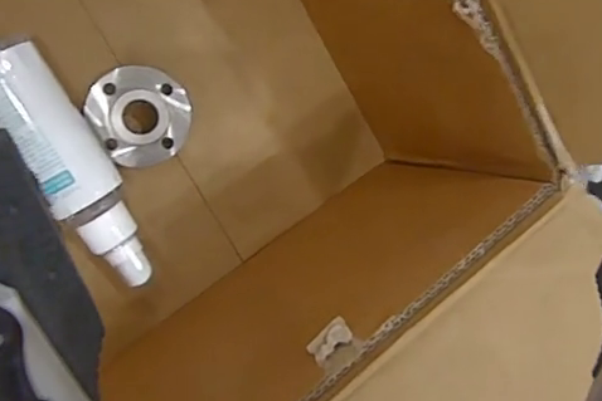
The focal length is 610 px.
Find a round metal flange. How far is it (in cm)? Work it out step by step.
Pixel: (136, 108)
Opposite edges: (113, 69), (168, 158)
Size in the image = √((168 - 113)² + (158 - 69)²) = 105 px
True size ≈ 5.7 cm
Distance = focal length × true size / size in the image = 610 × 5.7 / 105 = 33.1 cm
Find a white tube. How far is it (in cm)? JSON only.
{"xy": [8, 86], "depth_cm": 28.6}
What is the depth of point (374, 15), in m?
0.329
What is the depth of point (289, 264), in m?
0.338
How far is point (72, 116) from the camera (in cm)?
30.4
